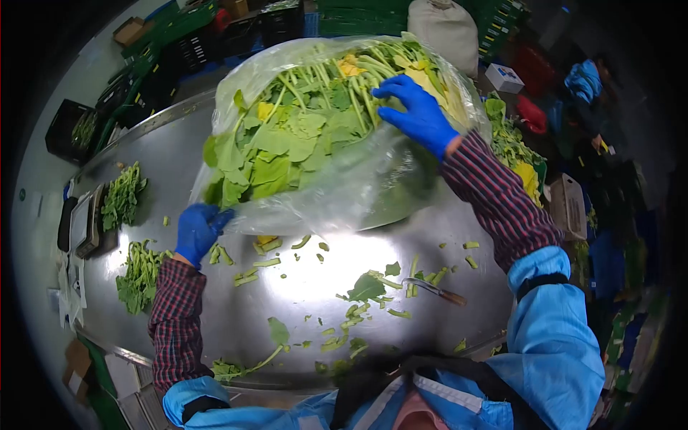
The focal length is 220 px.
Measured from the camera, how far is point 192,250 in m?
0.293

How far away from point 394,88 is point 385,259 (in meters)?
0.435

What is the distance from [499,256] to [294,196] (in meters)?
0.327

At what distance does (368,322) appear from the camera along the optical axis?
0.540 m

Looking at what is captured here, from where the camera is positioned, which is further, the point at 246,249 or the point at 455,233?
the point at 455,233

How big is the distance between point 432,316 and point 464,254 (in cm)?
21.0

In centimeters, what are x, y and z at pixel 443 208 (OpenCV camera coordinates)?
(30.8, -4.2, 67.4)

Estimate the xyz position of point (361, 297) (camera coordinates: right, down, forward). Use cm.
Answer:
(3.3, 19.7, 54.8)

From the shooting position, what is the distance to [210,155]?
1.043 feet

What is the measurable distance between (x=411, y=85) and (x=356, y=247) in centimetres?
43.6

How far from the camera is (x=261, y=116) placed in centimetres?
36.3

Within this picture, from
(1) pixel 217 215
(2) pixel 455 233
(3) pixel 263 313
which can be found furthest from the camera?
(2) pixel 455 233

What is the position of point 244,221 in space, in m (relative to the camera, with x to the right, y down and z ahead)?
(-0.184, 0.002, 0.358)

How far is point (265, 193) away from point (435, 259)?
1.566 feet

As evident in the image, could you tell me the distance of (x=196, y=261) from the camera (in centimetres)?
30.1

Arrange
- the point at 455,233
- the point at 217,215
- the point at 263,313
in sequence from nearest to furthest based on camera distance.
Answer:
the point at 217,215
the point at 263,313
the point at 455,233

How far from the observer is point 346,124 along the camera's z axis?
376 mm

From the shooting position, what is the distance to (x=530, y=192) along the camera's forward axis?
29.02 inches

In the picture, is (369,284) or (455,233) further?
(455,233)

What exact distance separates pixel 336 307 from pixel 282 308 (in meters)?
0.143

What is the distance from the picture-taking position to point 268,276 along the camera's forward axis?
54.6cm

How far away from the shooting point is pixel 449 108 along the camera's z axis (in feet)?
1.345
